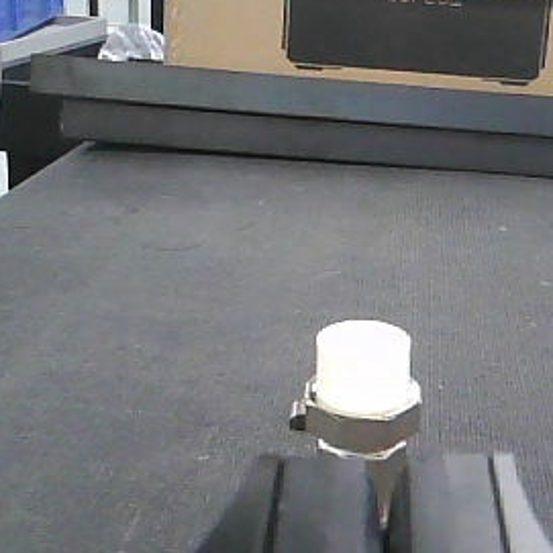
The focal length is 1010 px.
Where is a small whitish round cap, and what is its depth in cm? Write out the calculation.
Pixel: (364, 356)
Edges: (317, 368), (409, 368)
Span in the image = 409 - 317 = 92 px
Actual span ≈ 3.1 cm
Depth = focal length · actual span / span in the image = 1010 · 3.1 / 92 = 34.0 cm
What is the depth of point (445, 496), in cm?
9.7
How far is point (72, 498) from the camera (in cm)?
40.1
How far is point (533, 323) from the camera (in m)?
0.601
